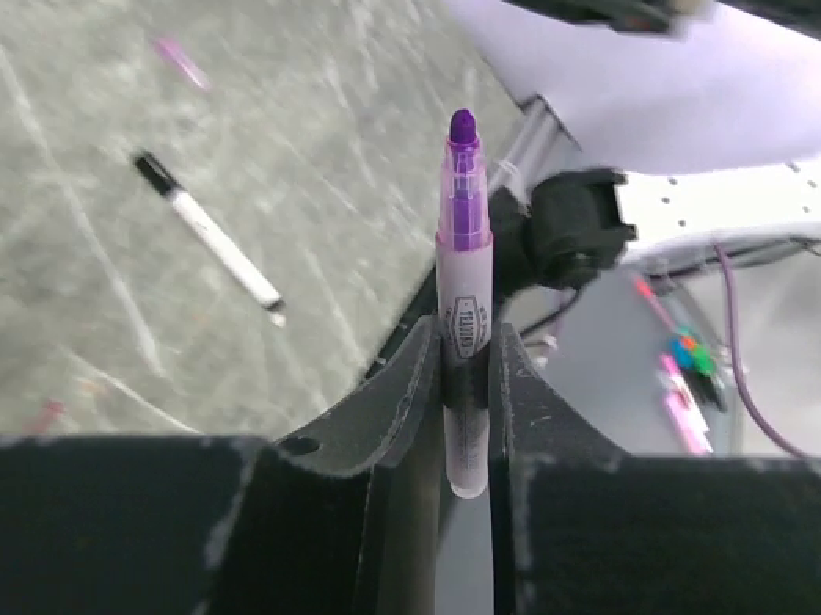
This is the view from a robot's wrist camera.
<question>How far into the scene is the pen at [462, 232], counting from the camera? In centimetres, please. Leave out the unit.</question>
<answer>12.1</answer>
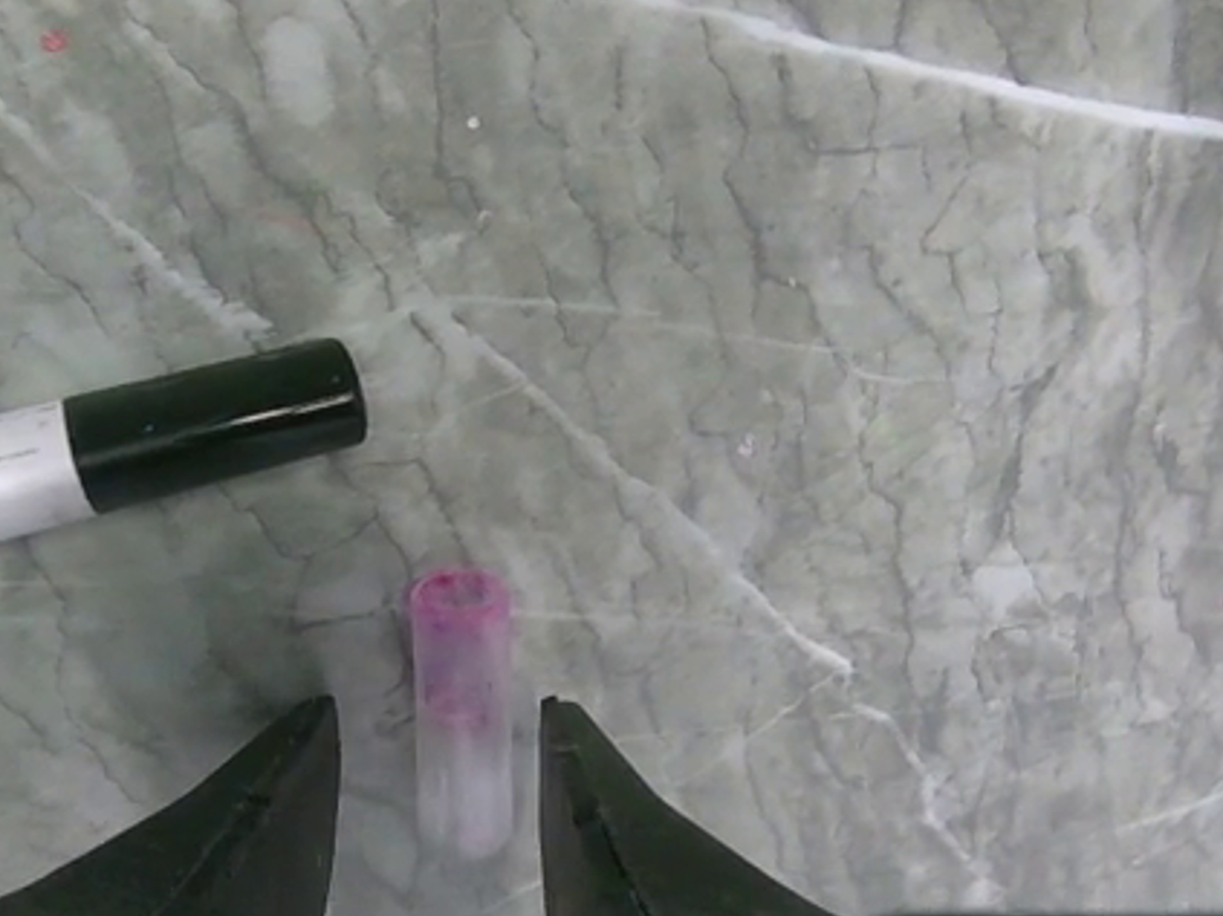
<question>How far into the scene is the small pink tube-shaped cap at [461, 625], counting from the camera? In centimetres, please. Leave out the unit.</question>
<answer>14.8</answer>
